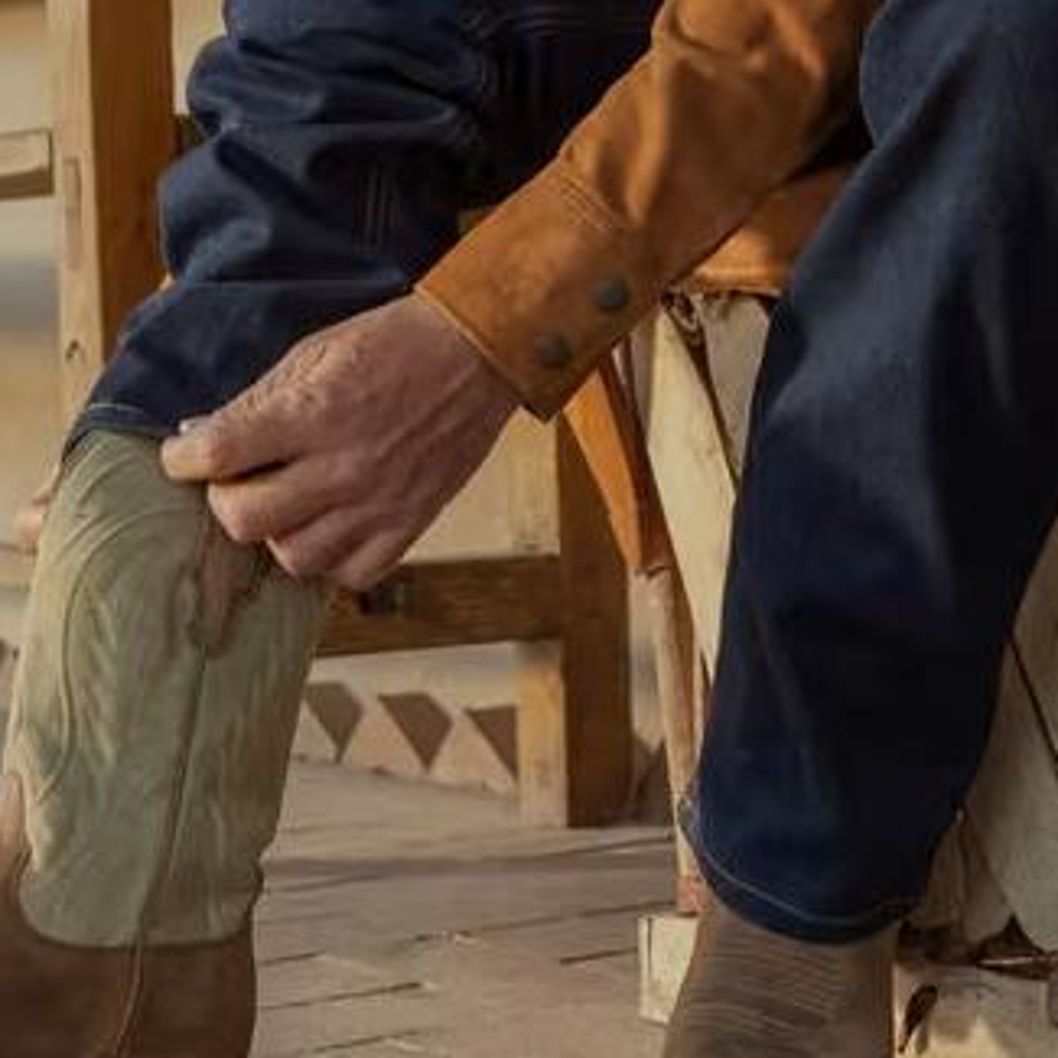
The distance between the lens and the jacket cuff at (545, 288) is 1.83 meters.
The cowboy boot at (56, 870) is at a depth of 1.87 meters.
